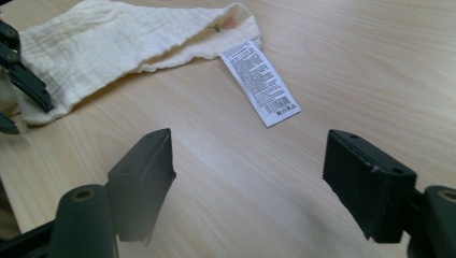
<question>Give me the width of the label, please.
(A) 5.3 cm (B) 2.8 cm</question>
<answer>(B)</answer>
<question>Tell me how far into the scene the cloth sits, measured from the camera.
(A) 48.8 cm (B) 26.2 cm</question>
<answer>(B)</answer>
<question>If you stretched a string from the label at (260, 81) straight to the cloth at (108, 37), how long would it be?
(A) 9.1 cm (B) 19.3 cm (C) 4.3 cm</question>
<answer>(B)</answer>
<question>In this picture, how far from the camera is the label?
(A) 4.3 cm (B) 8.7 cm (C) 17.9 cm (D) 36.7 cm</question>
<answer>(C)</answer>
